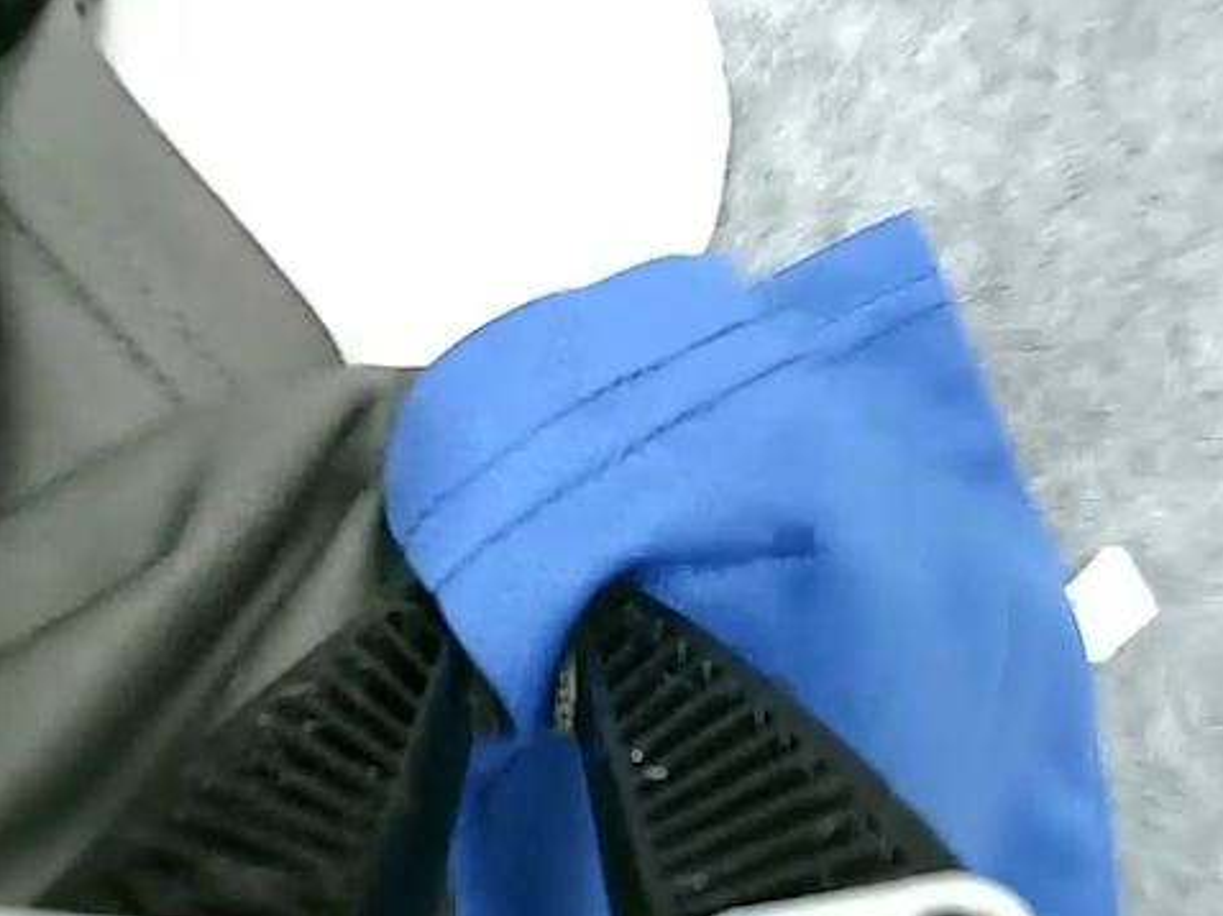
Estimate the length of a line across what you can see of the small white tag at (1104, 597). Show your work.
True size ≈ 1.8 cm
Opposite edges: (1084, 564), (1130, 641)
Size in pixels = sqrt((1130 - 1084)^2 + (641 - 564)^2) = 90 px
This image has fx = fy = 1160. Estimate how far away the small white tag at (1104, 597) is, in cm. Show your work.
Distance from the camera = focal length * true size / size in pixels = 1160 * 1.8 / 90 = 23.2 cm
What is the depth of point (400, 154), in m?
0.189
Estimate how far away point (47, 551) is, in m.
0.153
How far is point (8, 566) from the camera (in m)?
0.153
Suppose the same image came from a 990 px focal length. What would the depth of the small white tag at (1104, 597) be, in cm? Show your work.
Distance from the camera = focal length * true size / size in pixels = 990 * 1.8 / 90 = 19.8 cm
